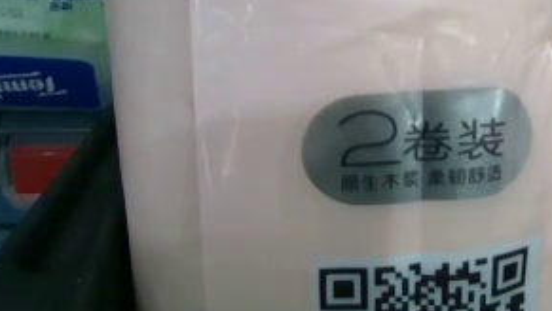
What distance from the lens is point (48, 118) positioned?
401mm

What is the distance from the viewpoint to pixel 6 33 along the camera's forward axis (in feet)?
1.103

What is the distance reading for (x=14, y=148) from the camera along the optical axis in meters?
0.397

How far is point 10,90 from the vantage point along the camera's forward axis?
1.227 ft
